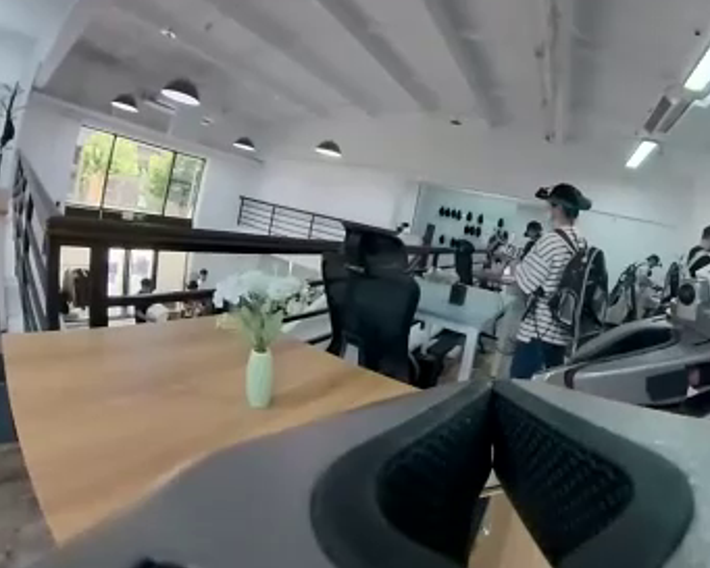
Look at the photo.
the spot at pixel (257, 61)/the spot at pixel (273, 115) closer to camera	spot at pixel (257, 61)
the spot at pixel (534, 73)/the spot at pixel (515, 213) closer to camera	spot at pixel (534, 73)
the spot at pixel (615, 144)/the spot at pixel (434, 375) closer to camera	spot at pixel (434, 375)
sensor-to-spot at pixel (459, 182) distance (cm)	504
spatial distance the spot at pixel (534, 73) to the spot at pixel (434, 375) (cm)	406
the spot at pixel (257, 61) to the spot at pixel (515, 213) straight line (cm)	528
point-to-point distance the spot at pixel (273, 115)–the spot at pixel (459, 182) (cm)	418
